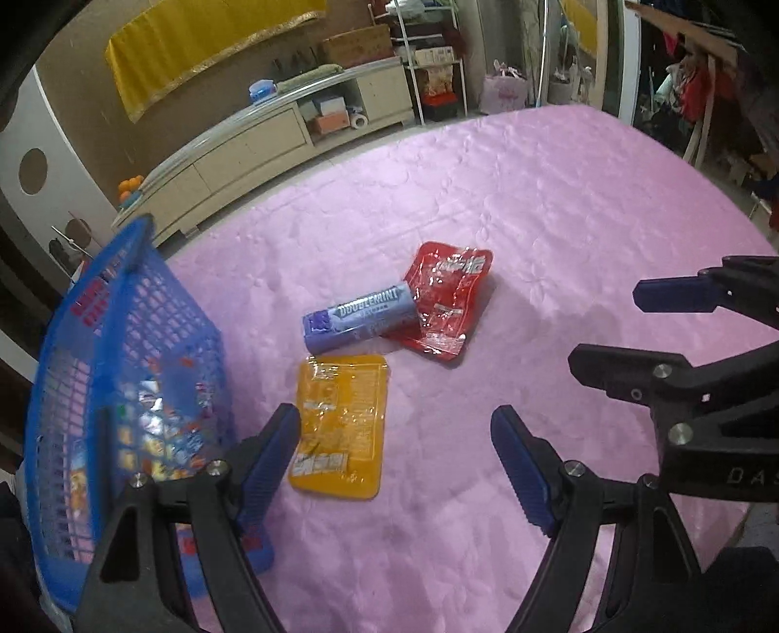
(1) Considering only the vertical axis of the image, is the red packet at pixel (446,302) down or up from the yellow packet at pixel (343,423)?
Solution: Up.
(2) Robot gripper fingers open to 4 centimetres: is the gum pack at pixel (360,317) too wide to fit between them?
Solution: No.
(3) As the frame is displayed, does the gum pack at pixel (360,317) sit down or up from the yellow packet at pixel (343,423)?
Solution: Up.
